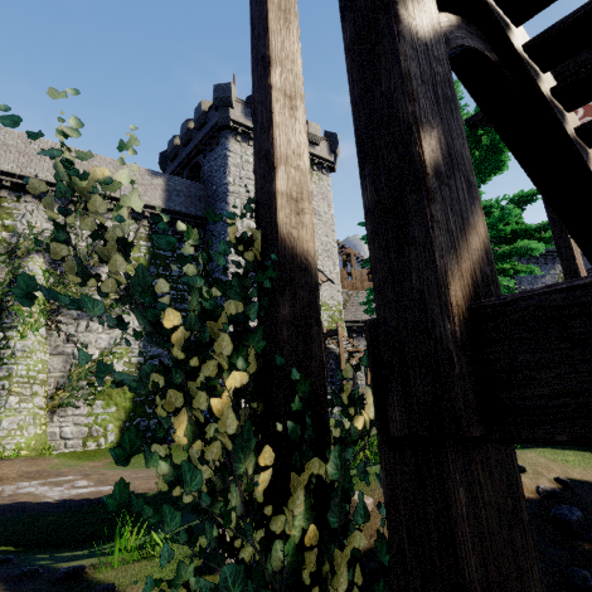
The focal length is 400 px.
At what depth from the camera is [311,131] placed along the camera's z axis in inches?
1232

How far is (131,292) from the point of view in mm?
2174

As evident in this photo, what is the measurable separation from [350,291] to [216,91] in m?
18.4

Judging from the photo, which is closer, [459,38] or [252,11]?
[459,38]

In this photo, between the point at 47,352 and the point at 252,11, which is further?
the point at 47,352

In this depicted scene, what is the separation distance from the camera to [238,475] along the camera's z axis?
1.84 meters

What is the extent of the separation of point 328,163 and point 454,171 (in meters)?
33.1

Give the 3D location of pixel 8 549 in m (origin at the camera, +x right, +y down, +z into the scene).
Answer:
(-4.85, 4.25, 7.66)

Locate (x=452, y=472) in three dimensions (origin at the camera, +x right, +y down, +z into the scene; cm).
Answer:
(44, 49, 116)

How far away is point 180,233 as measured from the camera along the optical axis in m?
27.0

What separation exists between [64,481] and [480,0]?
16.2 metres

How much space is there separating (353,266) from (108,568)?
33206 millimetres

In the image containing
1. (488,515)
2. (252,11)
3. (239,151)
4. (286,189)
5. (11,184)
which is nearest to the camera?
(488,515)

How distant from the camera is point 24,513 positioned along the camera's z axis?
9772mm

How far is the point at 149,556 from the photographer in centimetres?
453

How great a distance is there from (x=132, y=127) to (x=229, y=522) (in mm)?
2098

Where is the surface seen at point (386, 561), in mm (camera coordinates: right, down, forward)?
(464, 1330, 2159)

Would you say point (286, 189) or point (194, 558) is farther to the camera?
point (194, 558)

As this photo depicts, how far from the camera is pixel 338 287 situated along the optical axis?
100 ft

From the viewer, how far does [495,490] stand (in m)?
1.25

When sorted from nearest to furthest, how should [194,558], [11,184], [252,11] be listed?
[252,11] < [194,558] < [11,184]

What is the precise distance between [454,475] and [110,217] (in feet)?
86.1

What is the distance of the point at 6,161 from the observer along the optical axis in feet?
69.9
